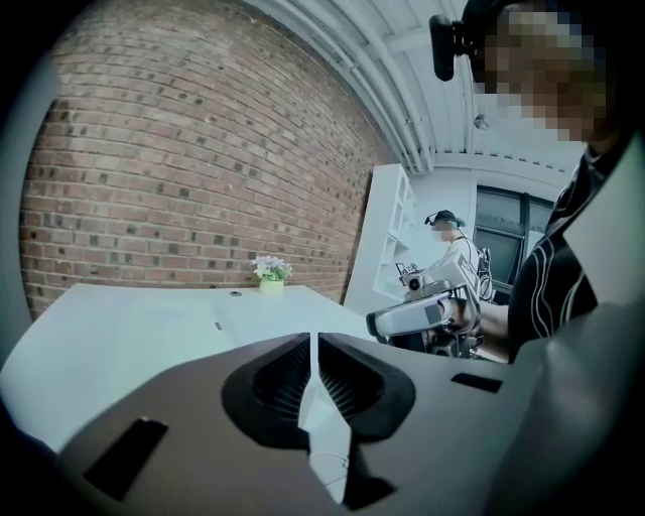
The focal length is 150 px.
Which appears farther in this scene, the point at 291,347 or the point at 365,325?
the point at 365,325

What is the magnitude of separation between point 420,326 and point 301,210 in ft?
3.006

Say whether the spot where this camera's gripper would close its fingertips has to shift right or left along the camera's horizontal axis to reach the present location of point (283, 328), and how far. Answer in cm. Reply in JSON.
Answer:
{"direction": "left", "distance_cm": 13.5}

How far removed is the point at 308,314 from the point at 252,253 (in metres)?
0.434

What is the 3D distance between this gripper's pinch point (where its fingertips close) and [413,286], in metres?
0.166

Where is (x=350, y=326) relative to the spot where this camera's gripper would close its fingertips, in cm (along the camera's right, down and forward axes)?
(11.9, 23.9, 49.5)

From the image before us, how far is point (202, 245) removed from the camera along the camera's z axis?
22.83 inches

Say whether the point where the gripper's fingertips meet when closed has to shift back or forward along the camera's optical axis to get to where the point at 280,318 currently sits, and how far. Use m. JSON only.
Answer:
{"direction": "forward", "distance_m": 0.439}

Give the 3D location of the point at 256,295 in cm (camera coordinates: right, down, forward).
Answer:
(-30.9, 18.8, 69.5)

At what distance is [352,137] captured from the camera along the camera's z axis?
1.117 m

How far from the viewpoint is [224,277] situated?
683mm

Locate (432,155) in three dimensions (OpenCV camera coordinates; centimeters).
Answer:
(171.6, -155.0, 174.5)

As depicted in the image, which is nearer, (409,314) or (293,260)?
(409,314)

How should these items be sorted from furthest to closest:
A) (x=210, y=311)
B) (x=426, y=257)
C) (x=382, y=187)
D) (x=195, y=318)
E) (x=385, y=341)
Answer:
(x=426, y=257)
(x=382, y=187)
(x=210, y=311)
(x=195, y=318)
(x=385, y=341)

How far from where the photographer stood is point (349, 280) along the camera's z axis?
1.539 meters

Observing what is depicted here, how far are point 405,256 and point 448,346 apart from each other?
219.0 cm

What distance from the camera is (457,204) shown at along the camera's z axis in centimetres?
170.9

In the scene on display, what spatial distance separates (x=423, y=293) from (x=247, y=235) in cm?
76.6

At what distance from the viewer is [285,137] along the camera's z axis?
2.394 feet

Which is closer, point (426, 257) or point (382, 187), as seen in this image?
point (382, 187)

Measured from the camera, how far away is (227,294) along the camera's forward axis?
614mm

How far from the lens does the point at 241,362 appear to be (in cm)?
5.8

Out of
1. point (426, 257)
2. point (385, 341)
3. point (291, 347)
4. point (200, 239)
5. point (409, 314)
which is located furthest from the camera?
point (426, 257)

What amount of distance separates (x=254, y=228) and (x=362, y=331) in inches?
27.86

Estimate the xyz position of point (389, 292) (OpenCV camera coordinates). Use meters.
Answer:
(0.607, 0.313, 1.247)

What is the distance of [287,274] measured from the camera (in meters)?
0.788

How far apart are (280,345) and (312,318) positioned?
1.817 ft
